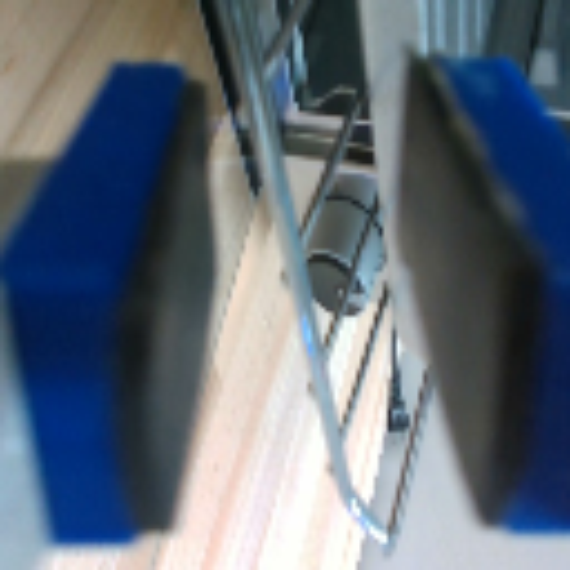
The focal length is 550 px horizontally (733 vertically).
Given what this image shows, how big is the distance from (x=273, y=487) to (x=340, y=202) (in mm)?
168

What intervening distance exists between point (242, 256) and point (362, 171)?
0.073 metres

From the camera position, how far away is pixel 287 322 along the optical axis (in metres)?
0.336

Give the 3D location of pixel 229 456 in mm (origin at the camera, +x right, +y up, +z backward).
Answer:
(-29, -67, -285)

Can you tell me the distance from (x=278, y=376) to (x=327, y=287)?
0.103 meters

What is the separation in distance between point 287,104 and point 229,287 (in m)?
0.070

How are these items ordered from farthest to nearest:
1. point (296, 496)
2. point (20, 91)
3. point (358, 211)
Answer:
point (296, 496) → point (358, 211) → point (20, 91)

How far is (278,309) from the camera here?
0.320 m

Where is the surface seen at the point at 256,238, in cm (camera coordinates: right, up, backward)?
(-1.5, 1.8, -28.3)

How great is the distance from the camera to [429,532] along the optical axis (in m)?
0.671

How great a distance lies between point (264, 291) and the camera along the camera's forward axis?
0.989 ft

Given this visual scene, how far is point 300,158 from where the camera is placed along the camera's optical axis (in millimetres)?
237

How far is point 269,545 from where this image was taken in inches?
13.74

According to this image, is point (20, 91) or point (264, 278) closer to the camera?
point (20, 91)

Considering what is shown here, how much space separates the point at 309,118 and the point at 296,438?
0.191 meters

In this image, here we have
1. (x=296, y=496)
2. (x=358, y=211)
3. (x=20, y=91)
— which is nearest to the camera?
(x=20, y=91)

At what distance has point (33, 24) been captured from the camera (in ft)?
0.498

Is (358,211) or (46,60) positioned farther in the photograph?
(358,211)

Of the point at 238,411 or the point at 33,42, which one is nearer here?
the point at 33,42

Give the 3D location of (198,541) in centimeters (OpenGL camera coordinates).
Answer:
(-4.2, -9.3, -26.6)

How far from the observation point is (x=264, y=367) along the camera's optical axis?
31.3 cm

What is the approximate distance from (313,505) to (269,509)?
0.291ft

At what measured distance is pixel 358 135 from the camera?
0.739ft
